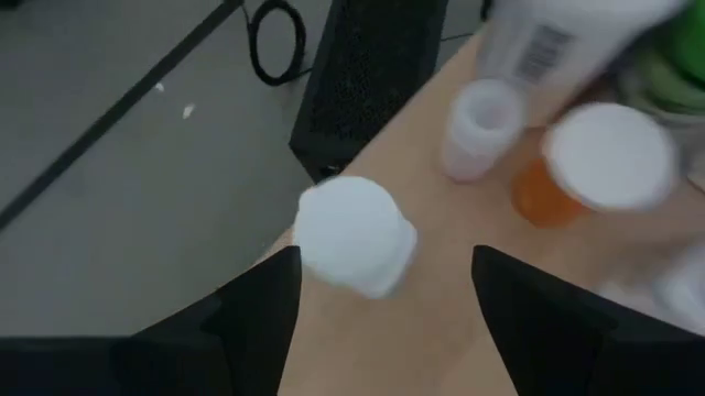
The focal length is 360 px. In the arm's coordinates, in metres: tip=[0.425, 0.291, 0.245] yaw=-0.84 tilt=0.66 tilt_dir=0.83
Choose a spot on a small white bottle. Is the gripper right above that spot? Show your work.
Small white bottle: at (353, 233)
Where the gripper would land: (388, 268)
Offset right in the image: about -0.011 m
Offset up in the image: about 0.013 m
Image right, in the arm's axes = (cos(yaw), sin(yaw)) = (cos(-0.84), sin(-0.84)) = (0.667, -0.745)
Image up, in the arm's axes = (-sin(yaw), cos(yaw)) = (0.745, 0.667)
Move = offset right * image right + offset up * image up = -0.011 * (0.667, -0.745) + 0.013 * (0.745, 0.667) = (0.002, 0.017) m
Target = tip + move = (0.425, 0.291) + (0.002, 0.017) = (0.427, 0.308) m
Length of the move = sqrt(0.002^2 + 0.017^2) = 0.017 m
Lined up (within 0.02 m)? 0.017 < 0.02, so yes
